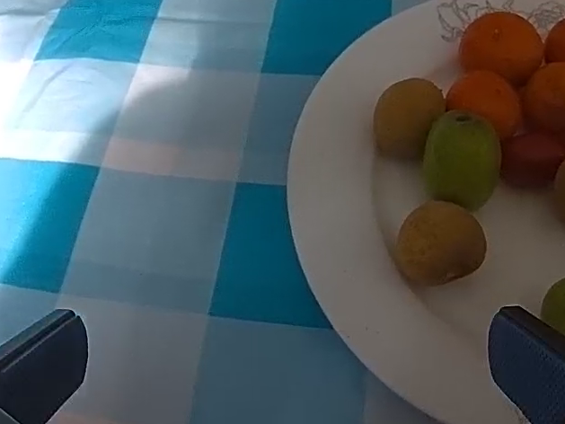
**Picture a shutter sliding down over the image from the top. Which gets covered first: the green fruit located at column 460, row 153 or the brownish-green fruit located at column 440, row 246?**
The green fruit.

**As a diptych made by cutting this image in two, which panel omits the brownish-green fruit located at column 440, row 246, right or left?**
Left.

